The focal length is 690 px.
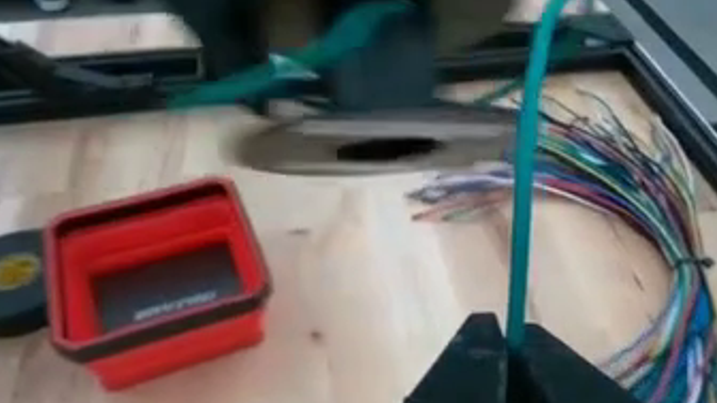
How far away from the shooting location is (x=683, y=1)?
2457 mm

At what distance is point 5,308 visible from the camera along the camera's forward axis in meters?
0.43

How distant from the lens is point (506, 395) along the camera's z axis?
7.9 centimetres

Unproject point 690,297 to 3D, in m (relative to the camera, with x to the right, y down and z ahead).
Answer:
(0.207, 0.060, 0.407)

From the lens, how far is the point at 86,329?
418 millimetres

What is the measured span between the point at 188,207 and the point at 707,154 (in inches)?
15.54

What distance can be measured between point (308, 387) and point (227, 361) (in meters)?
0.05

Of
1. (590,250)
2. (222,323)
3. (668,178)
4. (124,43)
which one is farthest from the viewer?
(124,43)

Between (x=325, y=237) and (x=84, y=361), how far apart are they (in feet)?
0.59

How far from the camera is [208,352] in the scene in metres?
0.41

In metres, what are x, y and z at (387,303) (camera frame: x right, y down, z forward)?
(0.020, 0.066, 0.445)

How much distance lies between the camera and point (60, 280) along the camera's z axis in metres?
0.41

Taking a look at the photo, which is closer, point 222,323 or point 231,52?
point 231,52

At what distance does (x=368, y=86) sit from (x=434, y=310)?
303mm

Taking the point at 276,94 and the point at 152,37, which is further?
the point at 152,37

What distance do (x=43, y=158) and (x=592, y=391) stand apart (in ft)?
1.88

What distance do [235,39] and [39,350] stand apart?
337mm

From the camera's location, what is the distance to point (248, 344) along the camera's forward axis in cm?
42.1

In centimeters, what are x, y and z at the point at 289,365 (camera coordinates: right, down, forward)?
(-4.0, 9.8, 41.3)

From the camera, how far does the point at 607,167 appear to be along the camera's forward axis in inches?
20.39

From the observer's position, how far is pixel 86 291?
1.471 feet

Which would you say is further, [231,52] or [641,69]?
[641,69]

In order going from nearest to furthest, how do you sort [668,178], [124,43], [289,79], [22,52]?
[289,79], [668,178], [22,52], [124,43]
